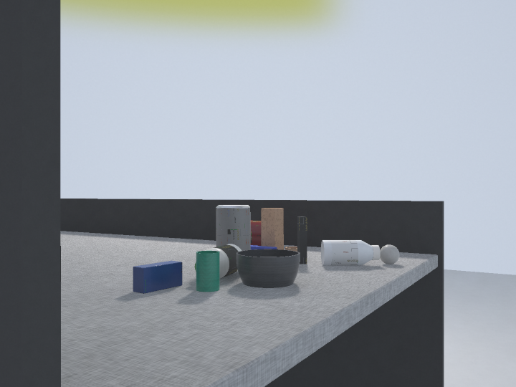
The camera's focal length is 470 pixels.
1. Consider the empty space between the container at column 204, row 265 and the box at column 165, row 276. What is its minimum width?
3.6 centimetres
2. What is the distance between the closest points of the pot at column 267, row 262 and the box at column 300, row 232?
16.3 centimetres
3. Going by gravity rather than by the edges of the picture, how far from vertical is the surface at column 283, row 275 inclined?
15 degrees
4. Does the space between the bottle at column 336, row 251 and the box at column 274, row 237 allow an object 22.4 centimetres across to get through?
No
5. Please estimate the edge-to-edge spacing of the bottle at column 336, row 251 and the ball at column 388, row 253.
0.6 centimetres
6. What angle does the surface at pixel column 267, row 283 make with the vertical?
25 degrees
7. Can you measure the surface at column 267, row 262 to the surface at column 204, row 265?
9.5 centimetres
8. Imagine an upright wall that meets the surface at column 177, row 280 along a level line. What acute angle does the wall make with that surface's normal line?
90 degrees
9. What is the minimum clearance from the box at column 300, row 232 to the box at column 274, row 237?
10.6 centimetres
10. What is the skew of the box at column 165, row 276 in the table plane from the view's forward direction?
37 degrees
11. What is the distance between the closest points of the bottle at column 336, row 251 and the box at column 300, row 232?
2.9 centimetres
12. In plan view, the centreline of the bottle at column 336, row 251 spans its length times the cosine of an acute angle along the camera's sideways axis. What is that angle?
0 degrees
